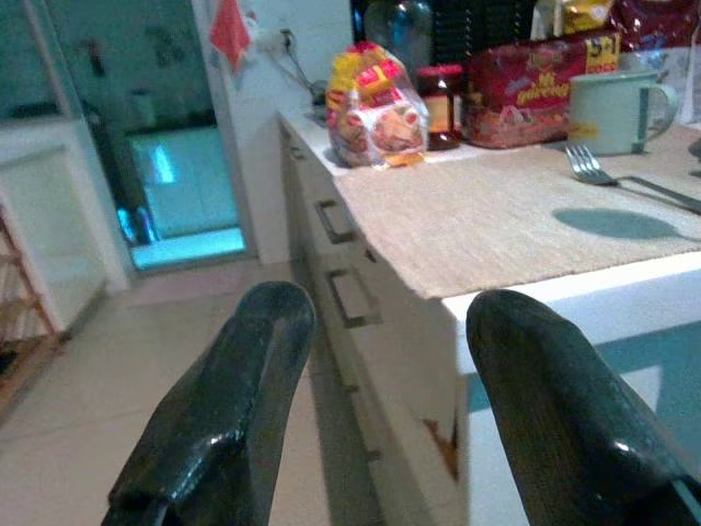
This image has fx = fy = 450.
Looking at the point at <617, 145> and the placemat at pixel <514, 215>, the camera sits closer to the placemat at pixel <514, 215>.
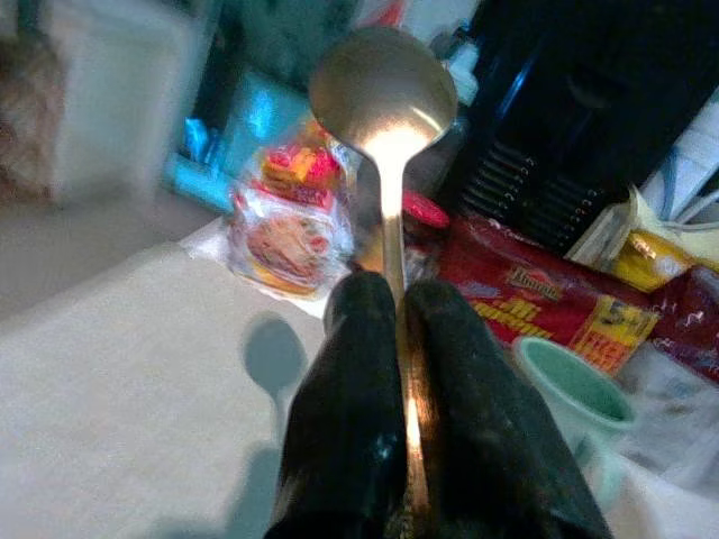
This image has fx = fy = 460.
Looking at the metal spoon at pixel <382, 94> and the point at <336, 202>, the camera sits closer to the metal spoon at pixel <382, 94>.
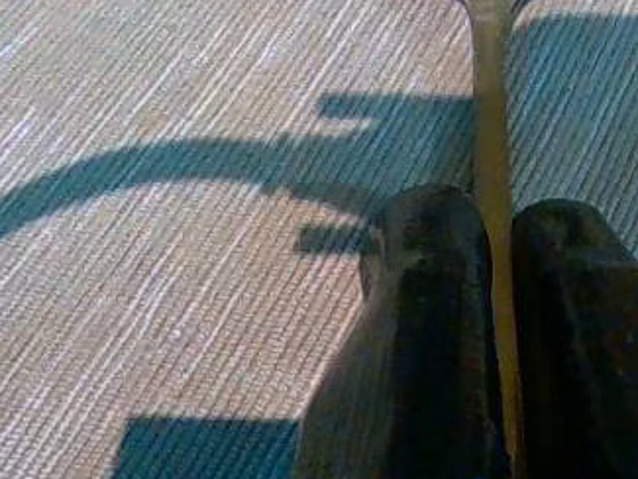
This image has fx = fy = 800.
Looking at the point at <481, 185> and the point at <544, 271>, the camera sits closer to the point at <544, 271>.
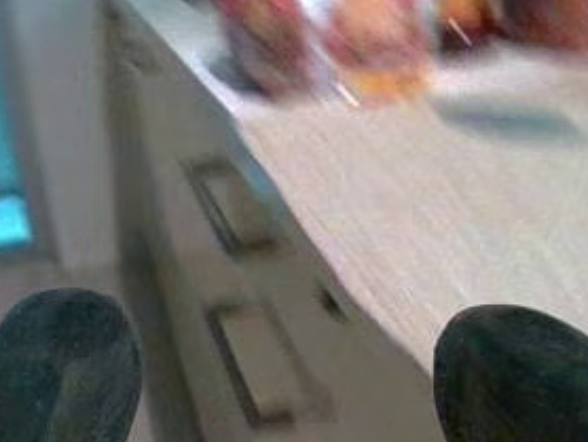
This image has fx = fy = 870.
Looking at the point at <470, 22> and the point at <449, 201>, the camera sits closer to the point at <449, 201>.
